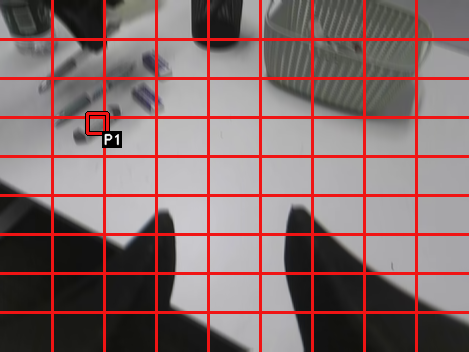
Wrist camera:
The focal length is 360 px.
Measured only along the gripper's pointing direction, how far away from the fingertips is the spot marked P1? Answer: About 31.3 centimetres
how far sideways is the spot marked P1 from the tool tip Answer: Left by 15.5 centimetres
